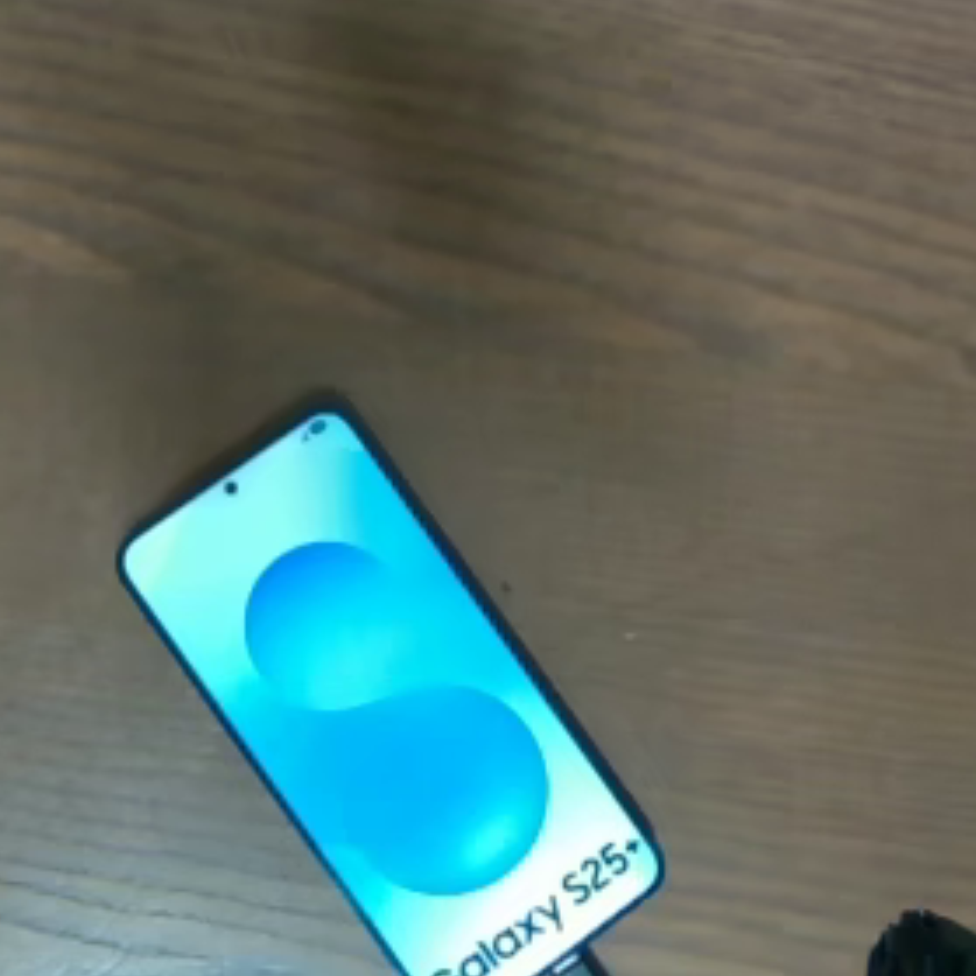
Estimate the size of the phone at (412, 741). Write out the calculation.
True size ≈ 15.7 cm
Edges: (217, 467), (564, 954)
Apparent size = √((564 - 217)² + (954 - 467)²) = 598 px
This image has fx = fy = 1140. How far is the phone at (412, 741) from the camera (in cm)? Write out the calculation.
Distance from the camera = focal length × true size / apparent size = 1140 × 15.7 / 598 = 29.9 cm
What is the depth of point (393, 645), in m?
0.300
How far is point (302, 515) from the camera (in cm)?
30.2
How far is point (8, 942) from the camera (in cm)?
29.6
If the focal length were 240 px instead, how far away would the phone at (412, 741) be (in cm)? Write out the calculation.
Distance from the camera = focal length × true size / apparent size = 240 × 15.7 / 598 = 6.3 cm
